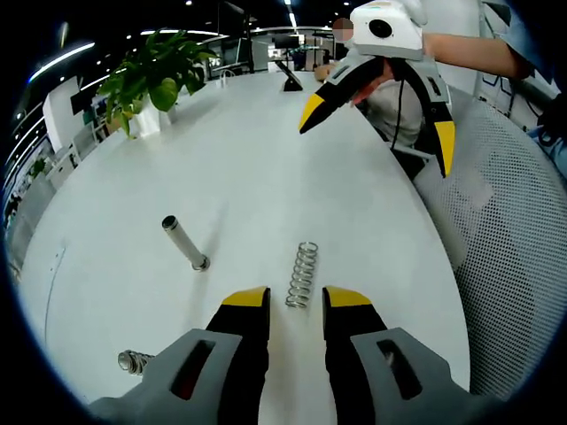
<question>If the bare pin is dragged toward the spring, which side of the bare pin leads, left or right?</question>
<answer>Right</answer>
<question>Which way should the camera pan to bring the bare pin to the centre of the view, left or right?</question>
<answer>Left</answer>
